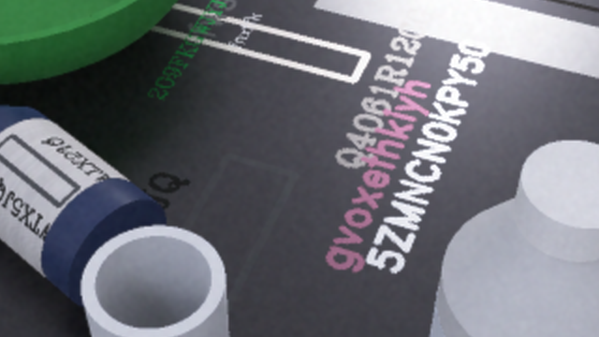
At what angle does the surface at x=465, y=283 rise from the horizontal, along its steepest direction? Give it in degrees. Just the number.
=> 57
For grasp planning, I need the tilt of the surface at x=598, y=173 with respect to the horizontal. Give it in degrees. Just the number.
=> 0
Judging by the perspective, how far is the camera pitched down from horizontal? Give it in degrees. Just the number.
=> 47
